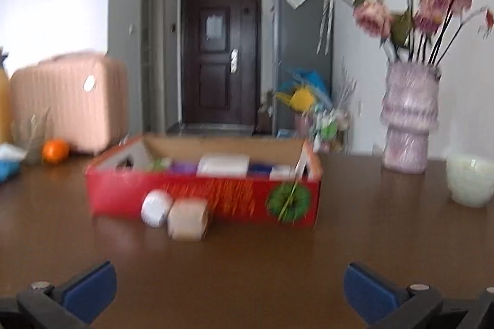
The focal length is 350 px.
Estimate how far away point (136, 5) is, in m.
3.249
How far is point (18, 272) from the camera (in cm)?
33.5
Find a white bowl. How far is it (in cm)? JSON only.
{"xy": [471, 178], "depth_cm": 49.7}
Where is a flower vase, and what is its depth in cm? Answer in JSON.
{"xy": [409, 115], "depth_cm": 65.9}
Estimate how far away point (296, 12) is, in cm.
293.2
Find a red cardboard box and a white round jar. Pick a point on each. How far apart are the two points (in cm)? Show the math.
Red cardboard box: at (211, 198), depth ≈ 45.8 cm
White round jar: at (156, 209), depth ≈ 45.2 cm
Difference across the image ≈ 7.2 cm
Depth difference = 45.8 − 45.2 = 0.6 cm
Straight-line distance = √(difference across the image² + depth difference²) = √(7.2² + 0.6²) = 7.2 cm
